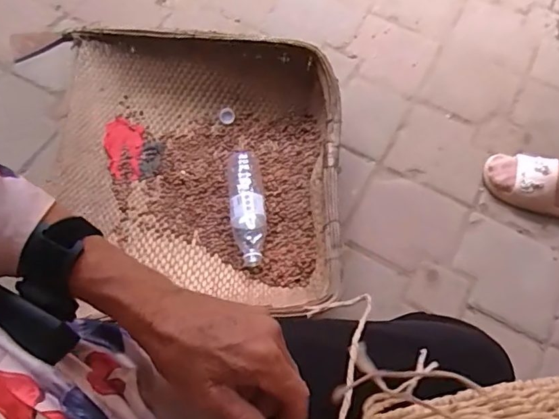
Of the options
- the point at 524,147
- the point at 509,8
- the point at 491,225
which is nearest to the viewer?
the point at 491,225

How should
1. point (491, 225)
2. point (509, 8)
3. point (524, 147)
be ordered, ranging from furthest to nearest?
point (509, 8)
point (524, 147)
point (491, 225)

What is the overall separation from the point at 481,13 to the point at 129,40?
917 millimetres

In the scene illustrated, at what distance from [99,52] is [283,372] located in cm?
98.3

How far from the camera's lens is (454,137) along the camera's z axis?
118.7 centimetres

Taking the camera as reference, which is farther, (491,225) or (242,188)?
(491,225)

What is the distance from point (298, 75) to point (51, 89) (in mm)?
558

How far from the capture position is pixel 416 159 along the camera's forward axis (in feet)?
3.755

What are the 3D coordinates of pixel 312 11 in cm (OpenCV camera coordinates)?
(8.3, -50.2, 133.6)

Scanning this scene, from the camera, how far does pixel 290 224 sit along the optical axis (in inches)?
39.54

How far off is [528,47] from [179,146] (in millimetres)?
917

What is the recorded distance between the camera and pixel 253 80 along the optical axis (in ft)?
3.600

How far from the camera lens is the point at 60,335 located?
341 mm

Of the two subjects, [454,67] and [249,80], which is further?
[454,67]

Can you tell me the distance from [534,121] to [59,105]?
3.486ft

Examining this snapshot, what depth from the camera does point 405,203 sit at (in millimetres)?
1095

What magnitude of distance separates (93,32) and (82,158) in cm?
29.7

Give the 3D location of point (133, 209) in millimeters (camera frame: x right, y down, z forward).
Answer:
(-283, -1, 1001)

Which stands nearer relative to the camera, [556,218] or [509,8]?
[556,218]

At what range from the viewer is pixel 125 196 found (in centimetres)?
101.2

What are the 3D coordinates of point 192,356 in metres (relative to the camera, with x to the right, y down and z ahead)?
(-0.055, 0.093, 0.330)

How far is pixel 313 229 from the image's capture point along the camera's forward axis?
0.981 meters

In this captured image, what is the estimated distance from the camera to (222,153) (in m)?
1.076
